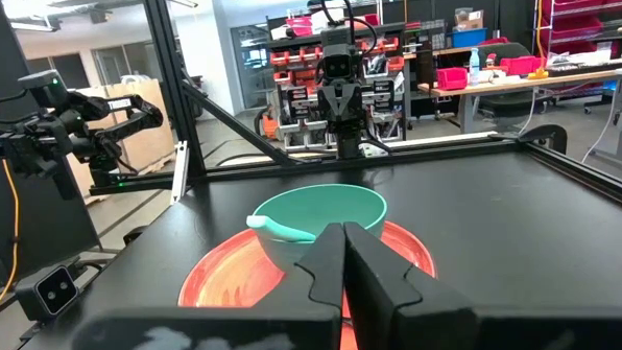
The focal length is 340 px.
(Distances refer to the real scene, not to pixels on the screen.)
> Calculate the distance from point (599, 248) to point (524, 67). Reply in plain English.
It's about 220.3 centimeters.
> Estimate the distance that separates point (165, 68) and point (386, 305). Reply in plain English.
roughly 76.4 centimeters
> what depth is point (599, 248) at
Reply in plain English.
Looks like 36.4 centimeters.
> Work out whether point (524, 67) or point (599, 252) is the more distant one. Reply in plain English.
Point (524, 67) is the farther one.
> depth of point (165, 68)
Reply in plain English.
Looks like 71.2 centimeters.
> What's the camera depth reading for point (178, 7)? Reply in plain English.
About 473.1 centimeters.
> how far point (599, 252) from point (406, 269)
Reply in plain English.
40.7 centimeters
